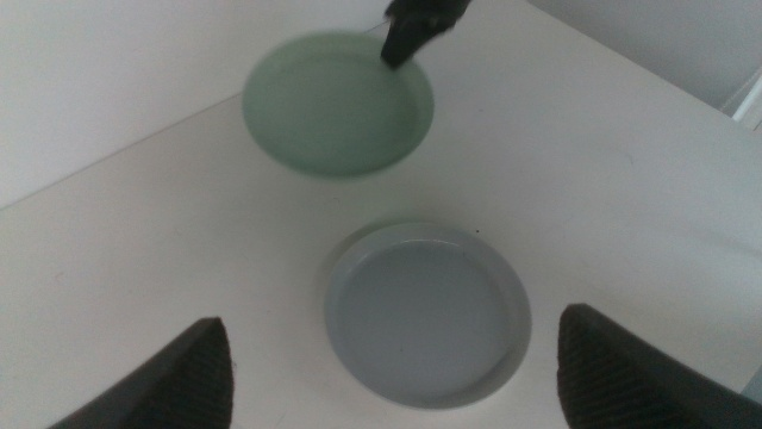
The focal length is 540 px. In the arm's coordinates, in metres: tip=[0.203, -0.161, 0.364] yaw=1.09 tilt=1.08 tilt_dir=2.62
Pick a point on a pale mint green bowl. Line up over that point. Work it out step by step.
Pale mint green bowl: pixel (339, 112)
Going straight down, the gripper lands: below the picture
Error right in the picture ≈ -0.029 m
Error up in the picture ≈ 0.374 m
Picture right, in the arm's axes = (cos(yaw), sin(yaw)) = (cos(1.09), sin(1.09)) = (0.462, 0.887)
Picture up, in the arm's axes = (-sin(yaw), cos(yaw)) = (-0.887, 0.462)
Move = error right * picture right + error up * picture up = -0.029 * (0.462, 0.887) + 0.374 * (-0.887, 0.462) = (-0.345, 0.147) m
Target = tip + move = (0.203, -0.161) + (-0.345, 0.147) = (-0.142, -0.014) m
Distance to move = sqrt((-0.345)^2 + 0.147^2) = 0.375 m
Lined up before the move (within 0.02 m)? 0.375 >= 0.02, so no
